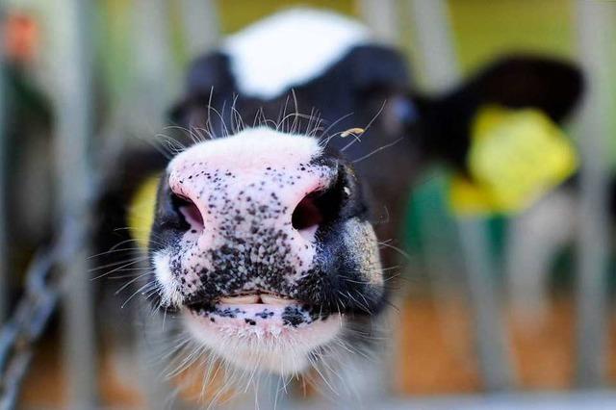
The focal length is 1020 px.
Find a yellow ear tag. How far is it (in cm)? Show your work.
Pixel: (511, 162)
Endpoints: (452, 206), (558, 127)
Size in the image = √((558 - 452)² + (206 - 127)²) = 132 px
Actual size ≈ 8.0 cm
Depth = focal length × actual size / size in the image = 1020 × 8.0 / 132 = 61.8 cm
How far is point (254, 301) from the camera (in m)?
0.37
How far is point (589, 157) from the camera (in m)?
0.69
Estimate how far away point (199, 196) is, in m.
0.36
